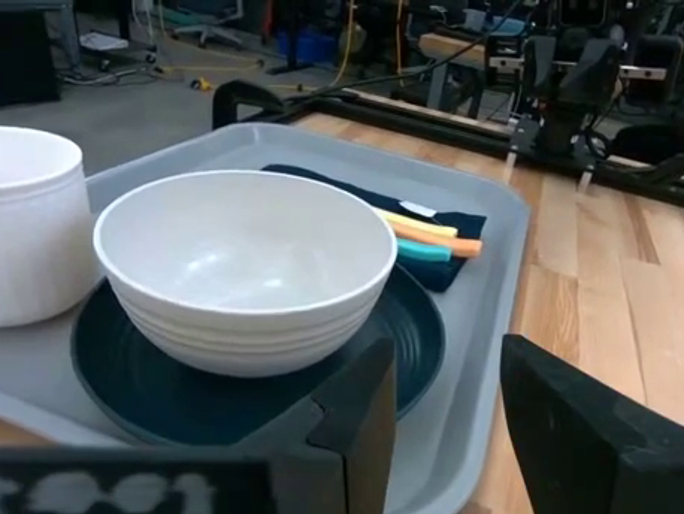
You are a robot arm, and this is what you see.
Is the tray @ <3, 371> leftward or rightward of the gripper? left
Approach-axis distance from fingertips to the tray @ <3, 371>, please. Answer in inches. 4.5 in
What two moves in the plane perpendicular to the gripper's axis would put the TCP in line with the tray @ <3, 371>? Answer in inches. left 8.6 in, then down 2.9 in
